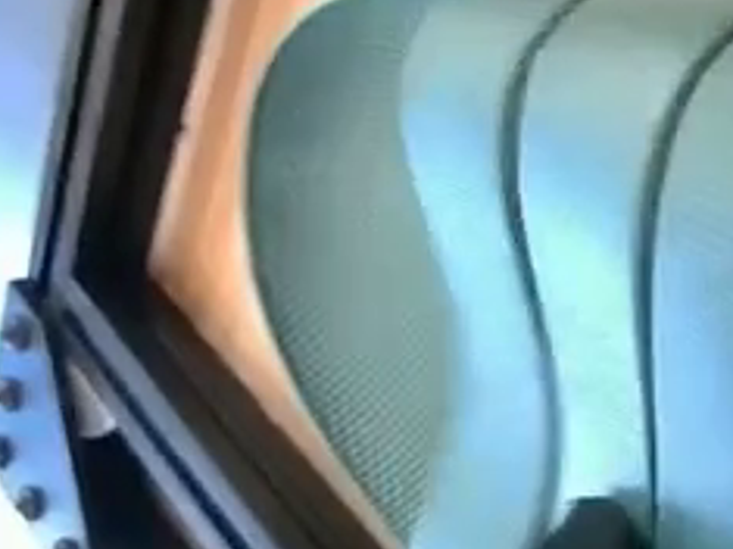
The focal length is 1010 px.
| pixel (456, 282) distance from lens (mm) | 126 |
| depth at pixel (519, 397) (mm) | 116 |
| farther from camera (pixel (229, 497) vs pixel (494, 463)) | pixel (229, 497) |
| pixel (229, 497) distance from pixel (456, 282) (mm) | 114 |
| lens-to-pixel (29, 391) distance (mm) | 283 |
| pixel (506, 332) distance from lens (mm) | 117 |
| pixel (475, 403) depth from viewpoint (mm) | 126 |
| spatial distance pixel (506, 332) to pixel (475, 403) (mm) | 13 |
